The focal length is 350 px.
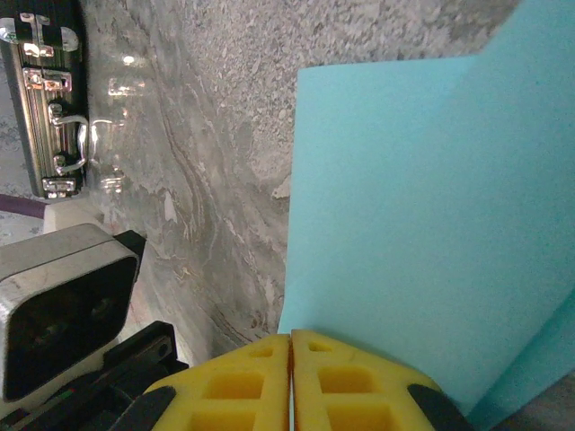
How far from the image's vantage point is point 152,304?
0.869 feet

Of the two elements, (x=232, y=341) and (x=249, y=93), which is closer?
(x=249, y=93)

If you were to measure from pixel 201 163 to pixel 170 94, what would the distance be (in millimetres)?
49

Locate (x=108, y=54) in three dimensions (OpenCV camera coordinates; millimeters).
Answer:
(-149, -134, 288)

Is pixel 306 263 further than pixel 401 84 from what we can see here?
Yes

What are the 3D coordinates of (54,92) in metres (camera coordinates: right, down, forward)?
(-0.257, -0.135, 0.380)

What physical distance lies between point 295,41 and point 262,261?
6.8 centimetres

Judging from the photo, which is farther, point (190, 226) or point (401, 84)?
point (190, 226)

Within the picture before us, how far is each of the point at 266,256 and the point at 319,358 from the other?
0.048m

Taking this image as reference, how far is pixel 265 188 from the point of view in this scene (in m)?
0.112

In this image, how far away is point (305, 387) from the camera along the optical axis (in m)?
0.064

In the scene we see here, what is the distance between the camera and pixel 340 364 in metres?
0.072

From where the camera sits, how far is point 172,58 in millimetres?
166

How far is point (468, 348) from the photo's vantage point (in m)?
0.061

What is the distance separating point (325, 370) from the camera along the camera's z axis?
7.0cm

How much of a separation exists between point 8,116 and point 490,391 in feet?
2.529

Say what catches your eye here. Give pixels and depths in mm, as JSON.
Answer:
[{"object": "paper", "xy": [423, 207], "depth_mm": 66}]

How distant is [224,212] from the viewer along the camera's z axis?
0.455ft
